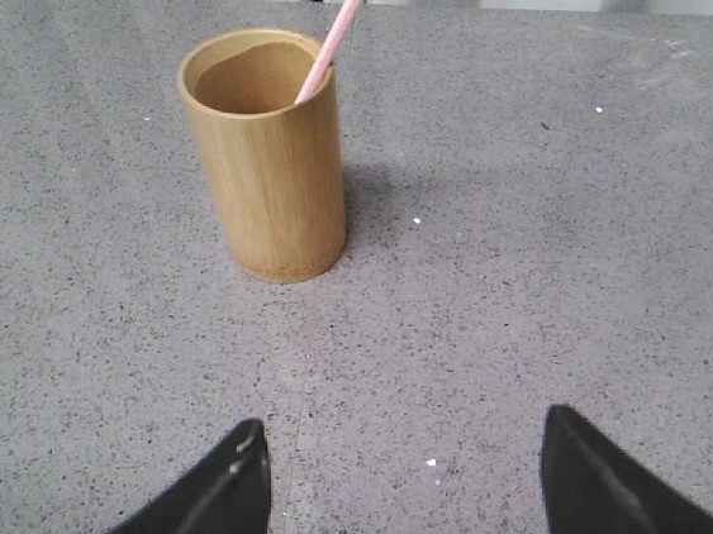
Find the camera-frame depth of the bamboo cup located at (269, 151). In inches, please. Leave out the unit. 12.4
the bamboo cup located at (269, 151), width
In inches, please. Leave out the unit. 2.9
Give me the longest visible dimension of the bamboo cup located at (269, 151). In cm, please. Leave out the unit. 14.7
